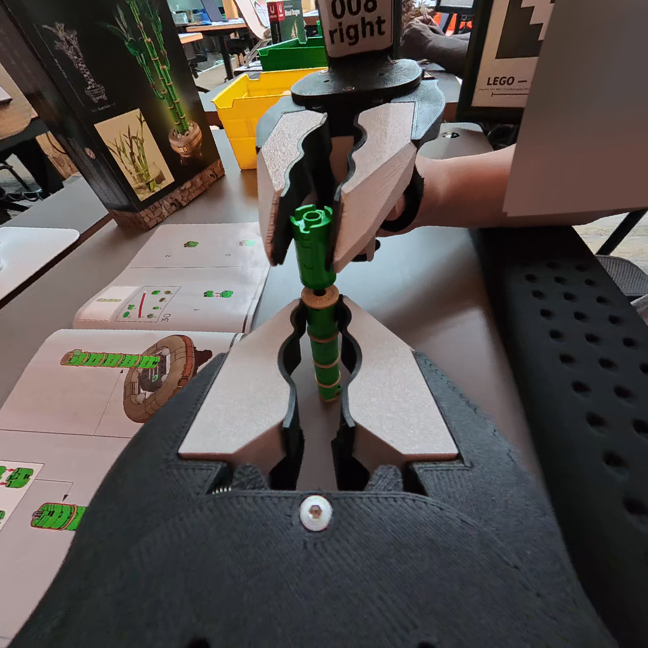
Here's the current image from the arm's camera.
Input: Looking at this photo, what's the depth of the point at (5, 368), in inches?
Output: 9.4
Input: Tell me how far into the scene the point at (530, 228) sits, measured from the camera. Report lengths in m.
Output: 0.286
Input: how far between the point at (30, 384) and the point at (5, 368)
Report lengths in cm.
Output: 5.1
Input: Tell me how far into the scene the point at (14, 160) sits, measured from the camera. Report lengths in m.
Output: 2.352
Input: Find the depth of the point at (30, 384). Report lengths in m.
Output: 0.219
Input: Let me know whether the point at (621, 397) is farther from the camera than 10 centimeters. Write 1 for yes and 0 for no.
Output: 1
